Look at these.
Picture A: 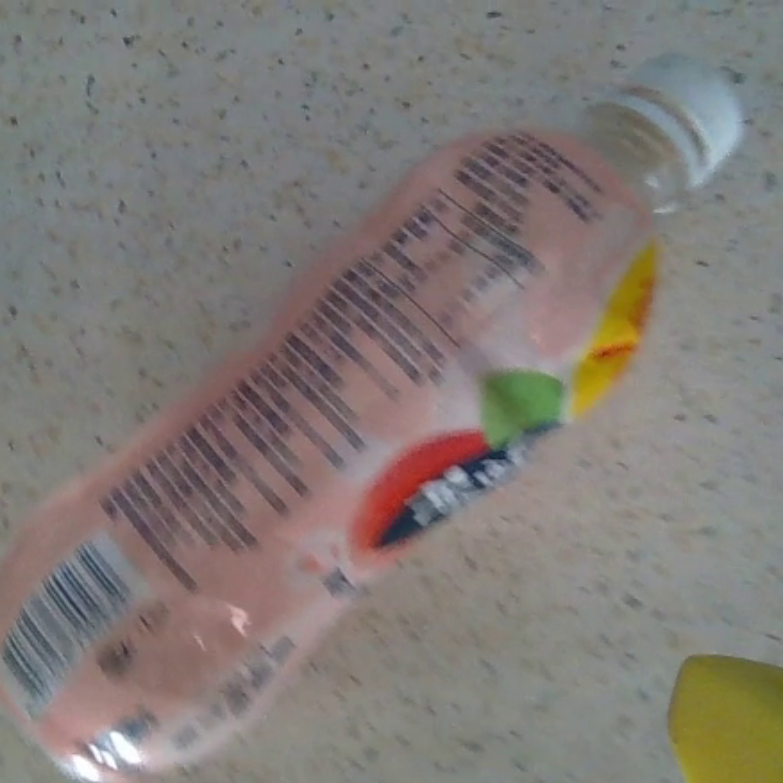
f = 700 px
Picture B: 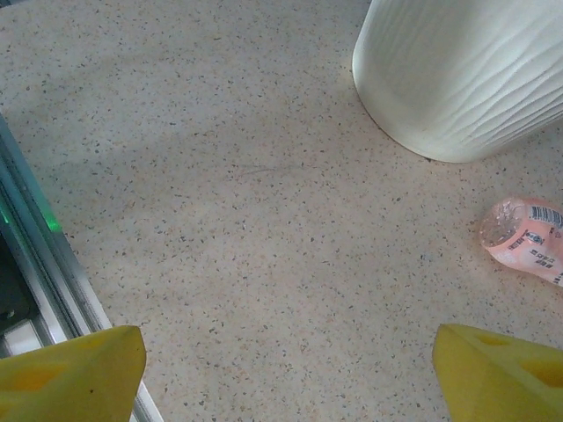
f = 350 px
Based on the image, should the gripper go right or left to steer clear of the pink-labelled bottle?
left
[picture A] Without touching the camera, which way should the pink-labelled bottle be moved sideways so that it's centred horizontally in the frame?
right
